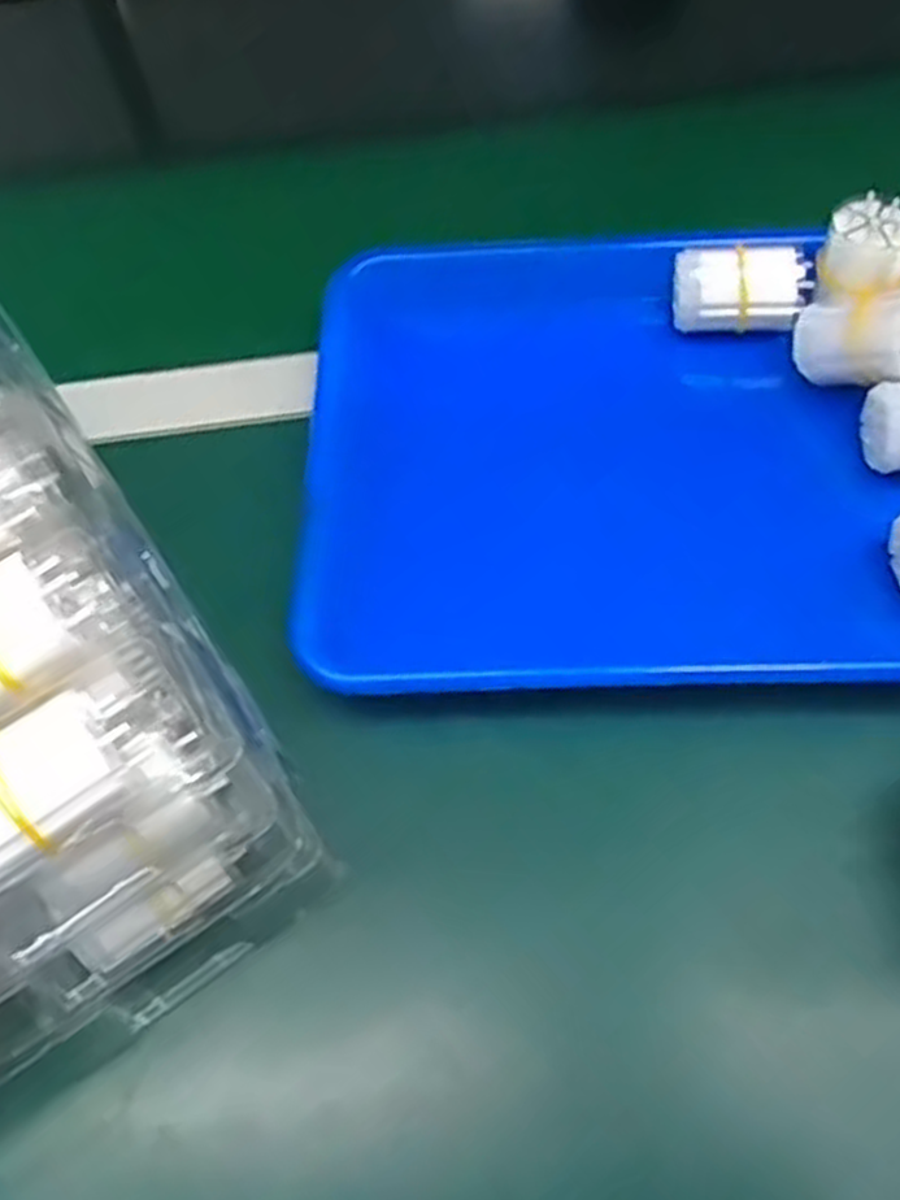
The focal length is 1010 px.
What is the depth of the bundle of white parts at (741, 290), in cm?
48.6
